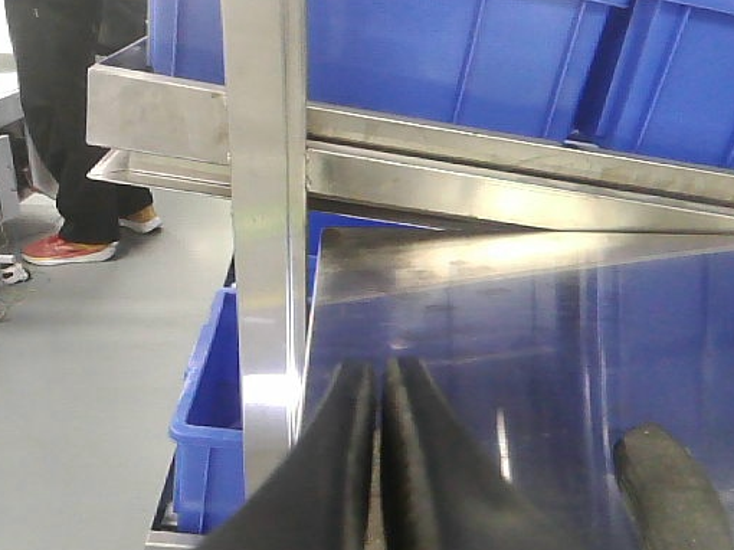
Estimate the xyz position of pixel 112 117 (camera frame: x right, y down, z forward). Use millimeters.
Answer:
(-222, -138, 621)

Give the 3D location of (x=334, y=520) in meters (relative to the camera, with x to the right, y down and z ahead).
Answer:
(-0.003, 0.024, 0.073)

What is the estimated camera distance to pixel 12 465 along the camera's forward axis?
151.6 centimetres

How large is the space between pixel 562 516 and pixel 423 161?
36.6 cm

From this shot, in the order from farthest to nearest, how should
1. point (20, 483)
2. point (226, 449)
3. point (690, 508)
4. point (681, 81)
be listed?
point (20, 483) > point (226, 449) > point (681, 81) > point (690, 508)

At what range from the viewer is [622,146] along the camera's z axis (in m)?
0.713

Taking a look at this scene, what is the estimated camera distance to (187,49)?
67.1cm

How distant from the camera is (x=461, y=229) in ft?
2.077

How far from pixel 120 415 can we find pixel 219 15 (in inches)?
48.87

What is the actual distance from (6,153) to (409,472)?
2544 millimetres

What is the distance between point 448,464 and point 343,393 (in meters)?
0.024

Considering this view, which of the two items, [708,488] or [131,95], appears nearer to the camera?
[708,488]

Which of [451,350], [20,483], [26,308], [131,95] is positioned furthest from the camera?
[26,308]

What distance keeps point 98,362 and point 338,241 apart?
144.4cm

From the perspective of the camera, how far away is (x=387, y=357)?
17.97 inches

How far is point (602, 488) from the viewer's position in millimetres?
344

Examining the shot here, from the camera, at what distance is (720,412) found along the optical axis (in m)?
0.400

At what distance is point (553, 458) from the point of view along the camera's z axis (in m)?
0.362

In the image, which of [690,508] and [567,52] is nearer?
[690,508]

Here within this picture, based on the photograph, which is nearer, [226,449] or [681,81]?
[681,81]

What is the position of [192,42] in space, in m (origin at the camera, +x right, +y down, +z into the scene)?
(-0.166, -0.221, 0.668)

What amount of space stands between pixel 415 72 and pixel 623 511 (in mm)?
496

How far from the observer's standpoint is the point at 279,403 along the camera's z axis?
0.701m
